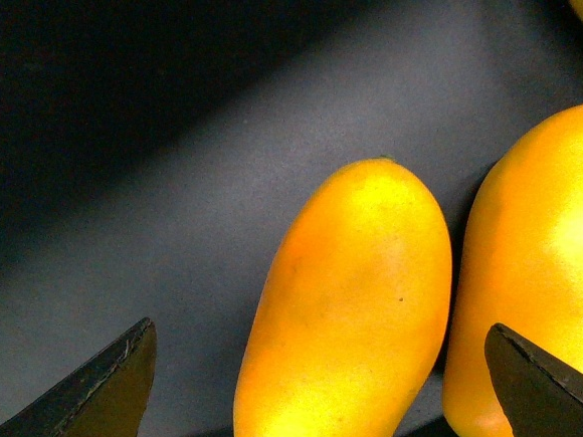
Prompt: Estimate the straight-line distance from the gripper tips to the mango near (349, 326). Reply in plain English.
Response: The distance separating the mango near (349, 326) from the fingertips is 0.8cm.

